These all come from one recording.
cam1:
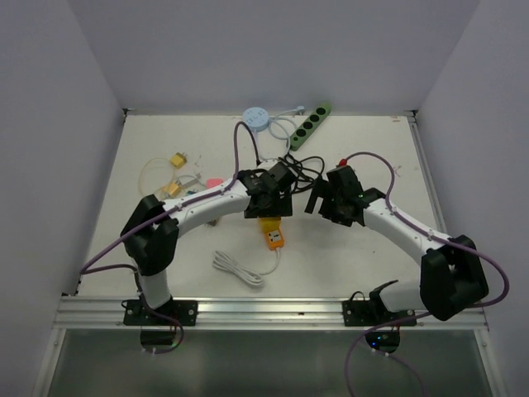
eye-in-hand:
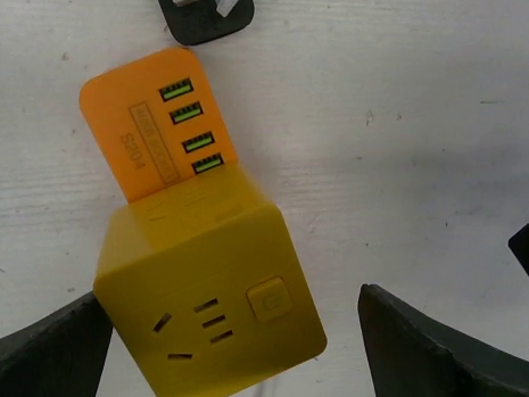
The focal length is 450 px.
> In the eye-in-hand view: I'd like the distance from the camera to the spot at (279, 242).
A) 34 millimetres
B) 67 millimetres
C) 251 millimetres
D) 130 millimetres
D
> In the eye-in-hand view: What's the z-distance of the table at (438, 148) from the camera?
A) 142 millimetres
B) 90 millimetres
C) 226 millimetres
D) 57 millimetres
C
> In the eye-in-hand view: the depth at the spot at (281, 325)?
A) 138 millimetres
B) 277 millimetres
A
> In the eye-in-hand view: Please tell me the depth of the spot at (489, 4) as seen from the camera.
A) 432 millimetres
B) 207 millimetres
B
